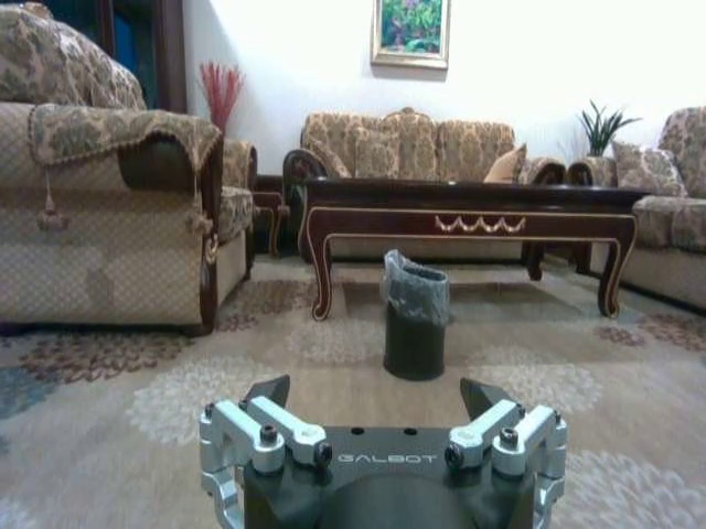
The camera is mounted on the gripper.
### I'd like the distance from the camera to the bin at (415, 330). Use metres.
1.19 meters

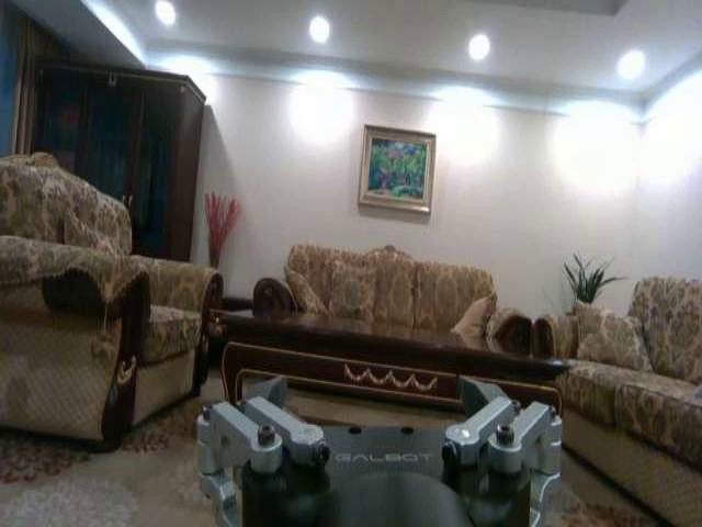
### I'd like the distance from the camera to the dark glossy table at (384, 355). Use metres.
1.71 meters

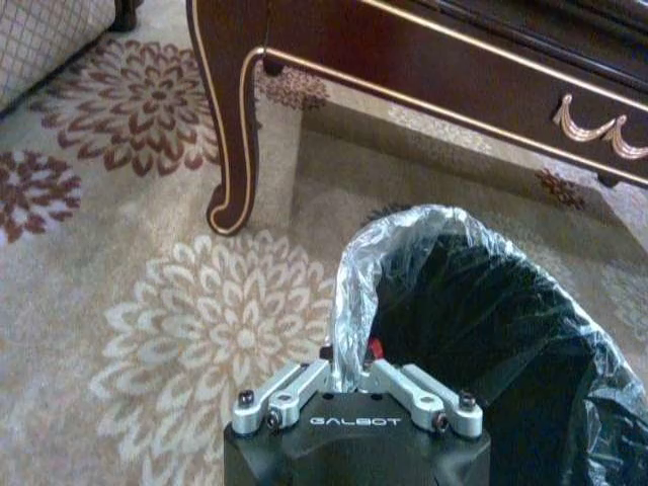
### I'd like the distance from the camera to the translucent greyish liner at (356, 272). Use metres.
0.19 meters

